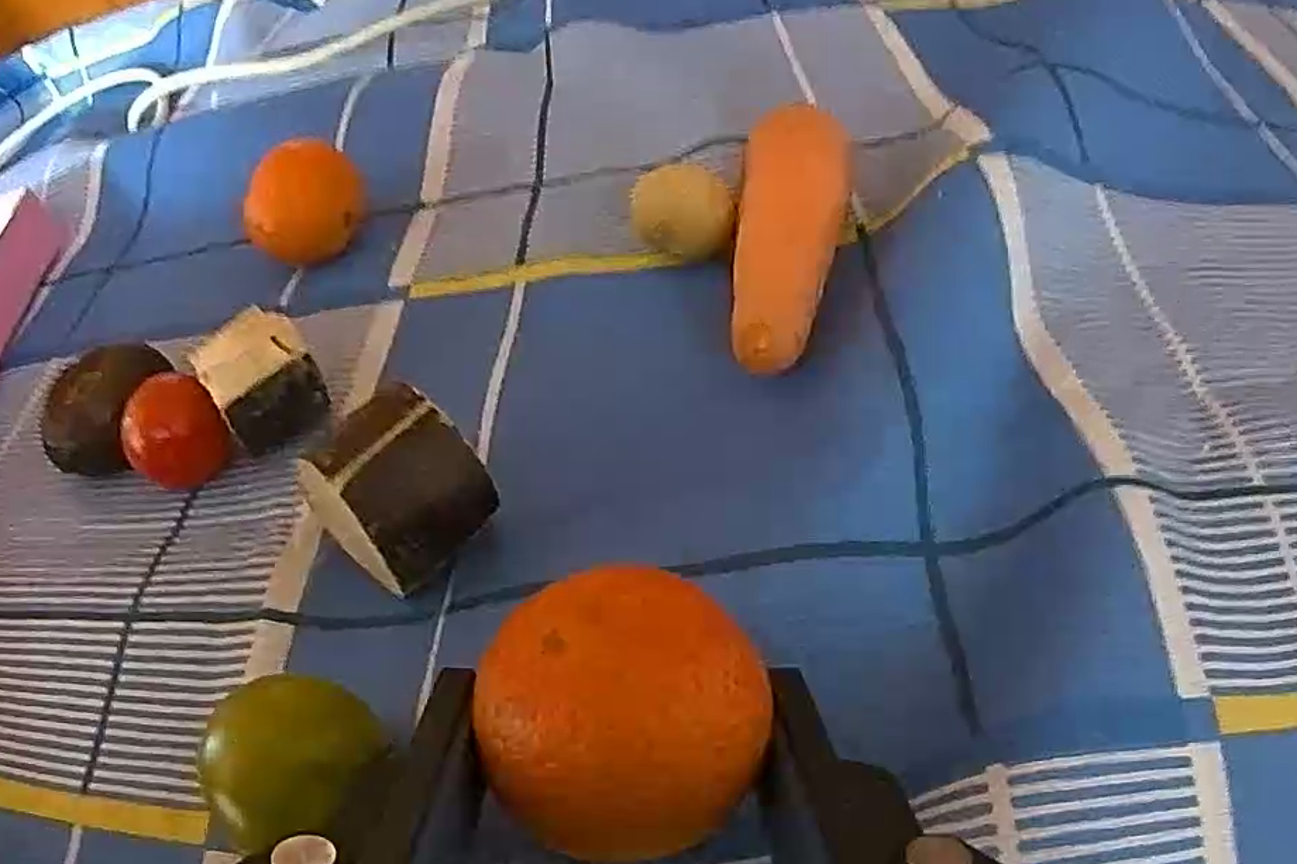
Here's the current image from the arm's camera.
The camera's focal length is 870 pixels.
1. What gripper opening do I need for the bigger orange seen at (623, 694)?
approx. 3.7 cm
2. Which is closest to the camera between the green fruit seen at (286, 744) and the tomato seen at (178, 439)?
the green fruit
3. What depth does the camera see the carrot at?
approx. 20.7 cm
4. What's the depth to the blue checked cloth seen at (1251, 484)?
approx. 14.1 cm
